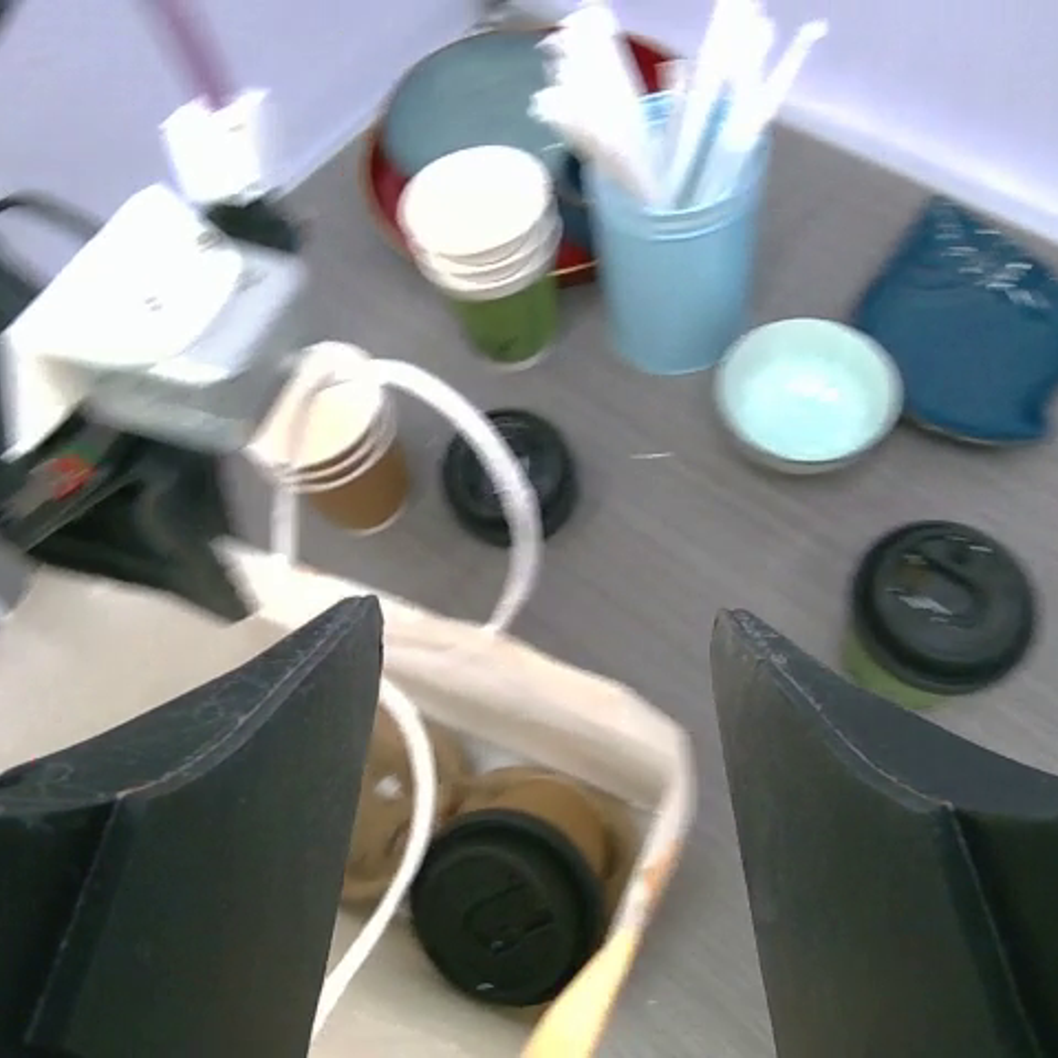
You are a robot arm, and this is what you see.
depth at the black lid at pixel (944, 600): 40.9 centimeters
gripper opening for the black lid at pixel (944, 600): 8.1 centimeters
